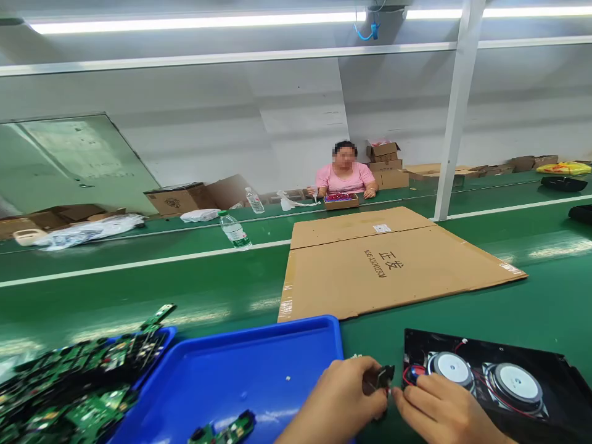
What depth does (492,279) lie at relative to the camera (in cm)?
37.0

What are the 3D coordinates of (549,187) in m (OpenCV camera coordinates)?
(1.619, -0.304, 0.857)

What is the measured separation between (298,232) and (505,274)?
760 millimetres

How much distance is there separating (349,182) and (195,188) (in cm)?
282.3

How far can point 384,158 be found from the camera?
2.69 m

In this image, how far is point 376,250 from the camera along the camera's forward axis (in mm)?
625

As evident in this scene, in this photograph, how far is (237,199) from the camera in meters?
3.56

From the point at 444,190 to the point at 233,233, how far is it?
131.9 centimetres

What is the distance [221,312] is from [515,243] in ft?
3.22

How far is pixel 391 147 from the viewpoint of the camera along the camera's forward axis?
8.481 feet

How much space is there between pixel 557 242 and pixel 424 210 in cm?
51.3

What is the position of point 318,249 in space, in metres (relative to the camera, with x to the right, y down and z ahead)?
(0.088, 0.137, 0.736)

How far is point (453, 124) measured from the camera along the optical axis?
53.8 cm

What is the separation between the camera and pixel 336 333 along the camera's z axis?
37.9 centimetres

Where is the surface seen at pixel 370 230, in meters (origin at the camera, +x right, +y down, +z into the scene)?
(0.319, 0.046, 0.786)

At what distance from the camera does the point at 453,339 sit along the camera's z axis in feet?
0.85

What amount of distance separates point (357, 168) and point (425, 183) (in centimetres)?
55.9

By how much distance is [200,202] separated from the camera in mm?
3791
